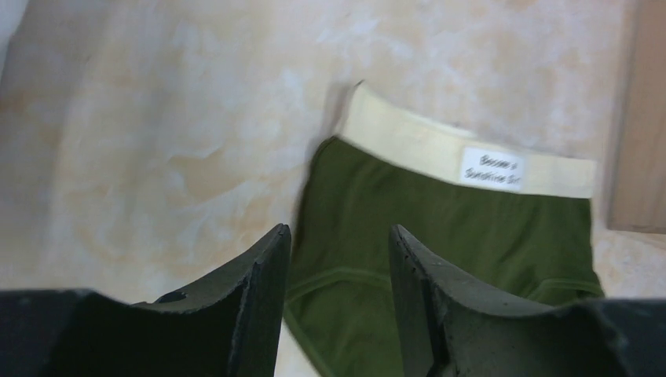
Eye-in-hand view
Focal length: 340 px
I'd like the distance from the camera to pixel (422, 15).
About 25.9 cm
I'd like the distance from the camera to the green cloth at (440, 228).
About 26.0 cm
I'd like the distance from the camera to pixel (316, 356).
About 21.8 cm
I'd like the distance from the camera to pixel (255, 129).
About 20.9 cm
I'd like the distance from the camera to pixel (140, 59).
About 18.5 cm
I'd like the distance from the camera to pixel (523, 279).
About 29.3 cm
